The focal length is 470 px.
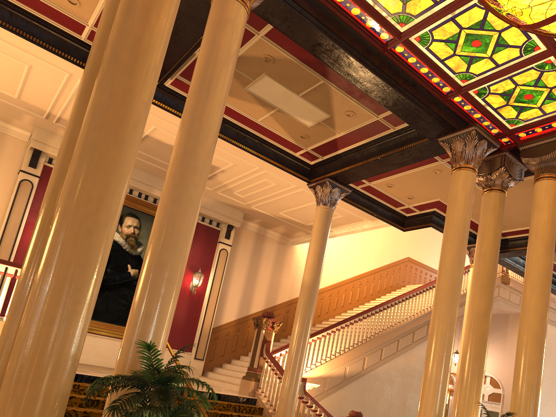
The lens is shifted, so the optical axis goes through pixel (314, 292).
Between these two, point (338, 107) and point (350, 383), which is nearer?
point (338, 107)

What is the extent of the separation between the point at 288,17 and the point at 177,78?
270 centimetres

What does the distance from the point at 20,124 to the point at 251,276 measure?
674 centimetres

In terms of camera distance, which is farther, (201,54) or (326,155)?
(326,155)

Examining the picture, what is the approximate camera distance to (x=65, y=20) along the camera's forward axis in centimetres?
645

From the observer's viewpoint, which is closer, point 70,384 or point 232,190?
point 70,384

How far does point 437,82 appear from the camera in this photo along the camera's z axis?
632 centimetres

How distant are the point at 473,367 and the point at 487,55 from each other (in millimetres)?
4072

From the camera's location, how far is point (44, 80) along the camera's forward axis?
27.1ft

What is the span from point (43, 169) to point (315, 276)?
6.74 m

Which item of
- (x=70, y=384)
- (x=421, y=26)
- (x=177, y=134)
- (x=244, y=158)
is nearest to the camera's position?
(x=70, y=384)

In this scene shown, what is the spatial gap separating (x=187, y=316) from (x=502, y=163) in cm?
862

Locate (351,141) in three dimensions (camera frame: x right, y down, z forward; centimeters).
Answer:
(60, -264, 826)

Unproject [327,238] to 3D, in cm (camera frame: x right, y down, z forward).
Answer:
(23, -105, 922)

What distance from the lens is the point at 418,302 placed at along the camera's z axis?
13.0 m

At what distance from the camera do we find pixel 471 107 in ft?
22.0

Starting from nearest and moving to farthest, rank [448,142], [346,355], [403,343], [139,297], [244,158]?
[139,297] < [448,142] < [244,158] < [346,355] < [403,343]

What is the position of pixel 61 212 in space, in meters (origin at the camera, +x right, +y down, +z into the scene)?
(-1.49, -0.47, 2.76)

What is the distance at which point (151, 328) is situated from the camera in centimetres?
381

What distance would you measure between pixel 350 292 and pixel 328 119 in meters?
9.37

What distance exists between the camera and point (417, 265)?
18907 mm

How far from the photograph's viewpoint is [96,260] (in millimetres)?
2806

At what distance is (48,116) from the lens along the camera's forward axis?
960 cm
